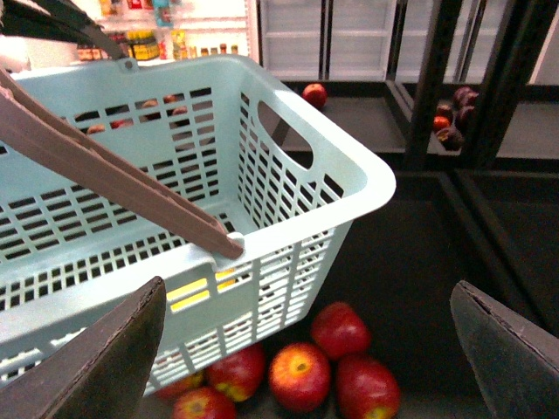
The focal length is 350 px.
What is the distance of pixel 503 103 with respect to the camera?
28.59 inches

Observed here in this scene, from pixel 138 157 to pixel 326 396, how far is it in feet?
1.12

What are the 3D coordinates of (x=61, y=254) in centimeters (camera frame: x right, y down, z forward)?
(-26.0, 4.9, 41.2)

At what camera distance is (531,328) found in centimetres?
7.7

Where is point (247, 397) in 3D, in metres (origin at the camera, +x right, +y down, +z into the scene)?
(-0.034, 0.196, 0.369)

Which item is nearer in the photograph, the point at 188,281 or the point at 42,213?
the point at 188,281

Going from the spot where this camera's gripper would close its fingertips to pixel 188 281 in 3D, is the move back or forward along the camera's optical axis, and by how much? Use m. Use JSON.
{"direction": "forward", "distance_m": 0.077}

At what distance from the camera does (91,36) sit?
1.064ft

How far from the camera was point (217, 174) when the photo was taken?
0.46m

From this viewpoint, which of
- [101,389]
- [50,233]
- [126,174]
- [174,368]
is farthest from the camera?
[50,233]

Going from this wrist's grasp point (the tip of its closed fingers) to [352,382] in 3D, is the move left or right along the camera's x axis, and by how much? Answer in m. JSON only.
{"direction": "right", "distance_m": 0.068}

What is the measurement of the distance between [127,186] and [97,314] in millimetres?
63

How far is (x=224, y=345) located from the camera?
329 mm

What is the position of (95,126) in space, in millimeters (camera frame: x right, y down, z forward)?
(-194, -93, 364)

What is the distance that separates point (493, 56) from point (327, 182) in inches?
24.69

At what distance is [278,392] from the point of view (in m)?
0.35

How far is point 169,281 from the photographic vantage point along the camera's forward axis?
0.17 metres

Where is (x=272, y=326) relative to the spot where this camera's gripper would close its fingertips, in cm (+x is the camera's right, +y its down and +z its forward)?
(-1.6, 9.6, 26.2)

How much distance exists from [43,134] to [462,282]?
0.14 meters

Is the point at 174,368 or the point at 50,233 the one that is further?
the point at 50,233

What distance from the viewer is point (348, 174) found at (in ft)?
0.84

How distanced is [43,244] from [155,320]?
40.1 centimetres

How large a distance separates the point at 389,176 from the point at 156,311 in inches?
7.35

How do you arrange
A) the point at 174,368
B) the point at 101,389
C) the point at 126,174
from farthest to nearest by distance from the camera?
1. the point at 174,368
2. the point at 126,174
3. the point at 101,389

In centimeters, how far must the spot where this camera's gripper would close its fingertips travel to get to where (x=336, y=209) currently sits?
11.6

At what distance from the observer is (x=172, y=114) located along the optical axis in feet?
1.39

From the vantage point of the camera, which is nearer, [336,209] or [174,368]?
[336,209]
